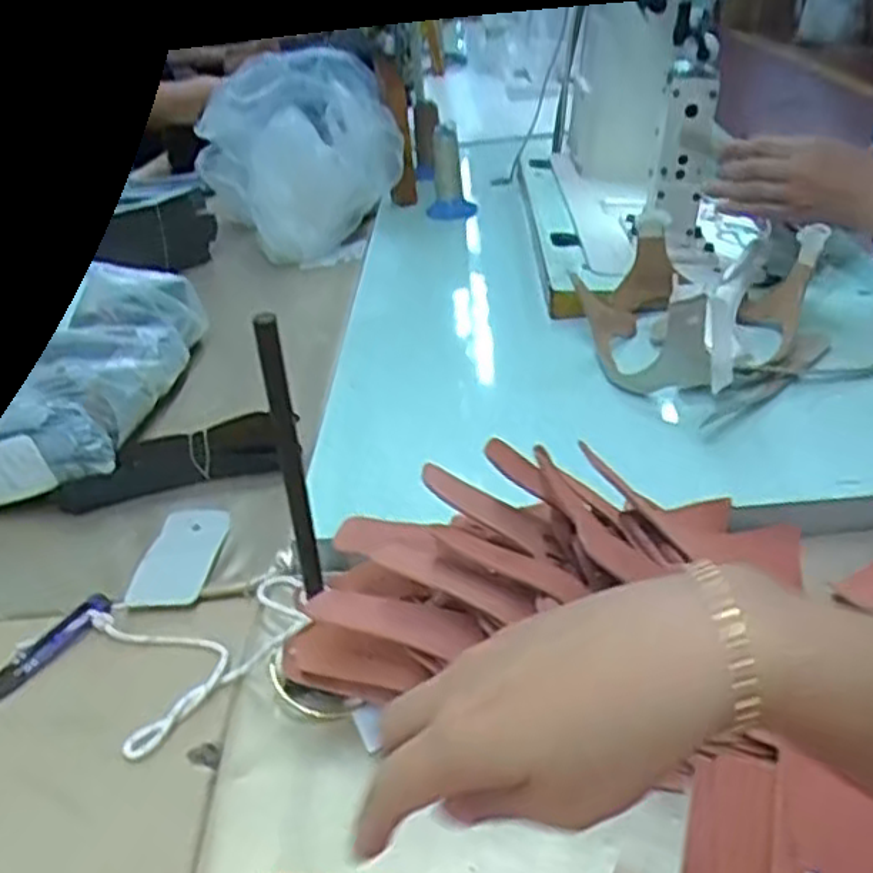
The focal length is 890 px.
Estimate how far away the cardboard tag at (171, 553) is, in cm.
63.8
